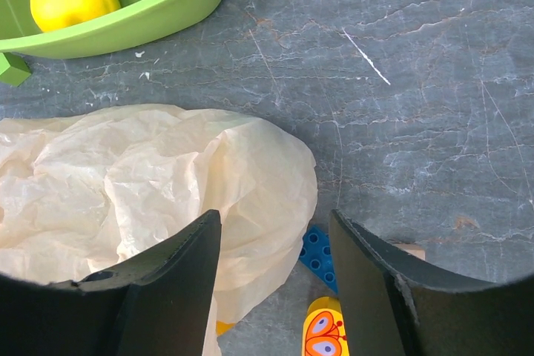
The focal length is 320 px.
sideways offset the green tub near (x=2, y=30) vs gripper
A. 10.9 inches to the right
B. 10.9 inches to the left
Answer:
B
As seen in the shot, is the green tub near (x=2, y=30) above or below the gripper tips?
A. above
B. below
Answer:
A
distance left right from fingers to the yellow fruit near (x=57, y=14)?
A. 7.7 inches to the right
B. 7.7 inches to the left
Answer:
B
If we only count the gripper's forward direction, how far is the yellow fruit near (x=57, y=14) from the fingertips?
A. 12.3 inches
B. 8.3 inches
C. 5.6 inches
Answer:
B
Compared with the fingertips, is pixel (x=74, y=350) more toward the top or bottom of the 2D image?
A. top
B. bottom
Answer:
B
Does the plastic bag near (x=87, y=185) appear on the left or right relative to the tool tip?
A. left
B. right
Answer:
A
